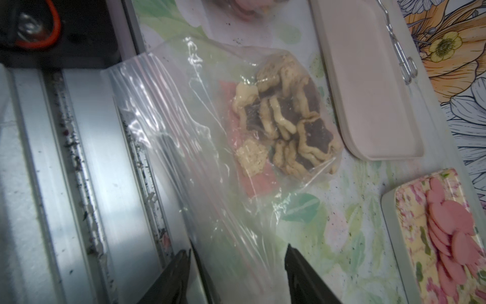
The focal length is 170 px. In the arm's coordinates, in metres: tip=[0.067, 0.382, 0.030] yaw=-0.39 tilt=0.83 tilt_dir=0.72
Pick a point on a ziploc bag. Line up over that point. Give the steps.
Ziploc bag: at (225, 114)
Going straight down, the gripper lands at: (225, 248)
Error right in the picture ≈ -0.002 m
Error up in the picture ≈ 0.092 m
Picture right, in the arm's axes = (cos(yaw), sin(yaw)) = (cos(-0.39), sin(-0.39)) = (0.925, -0.380)
Picture up, in the arm's axes = (-sin(yaw), cos(yaw)) = (0.380, 0.925)
Move = error right · picture right + error up · picture up = -0.002 · (0.925, -0.380) + 0.092 · (0.380, 0.925) = (0.033, 0.086) m
Goal = tip + move = (0.067, 0.382) + (0.033, 0.086) = (0.100, 0.468) m
Length of the move = √(0.033² + 0.086²) = 0.092 m
Lined up before the move (within 0.02 m)? 0.092 ≥ 0.02, so no
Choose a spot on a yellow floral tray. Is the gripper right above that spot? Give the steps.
Yellow floral tray: at (404, 203)
Going straight down, the gripper lands at: (225, 248)
Error right in the picture ≈ 0.273 m
Error up in the picture ≈ 0.031 m
Picture right, in the arm's axes = (cos(yaw), sin(yaw)) = (cos(-0.39), sin(-0.39)) = (0.925, -0.380)
Picture up, in the arm's axes = (-sin(yaw), cos(yaw)) = (0.380, 0.925)
Move = error right · picture right + error up · picture up = 0.273 · (0.925, -0.380) + 0.031 · (0.380, 0.925) = (0.264, -0.075) m
Goal = tip + move = (0.067, 0.382) + (0.264, -0.075) = (0.331, 0.307) m
Length of the move = √(0.264² + (-0.075)²) = 0.274 m
Lined up (within 0.02 m)? 0.274 ≥ 0.02, so no
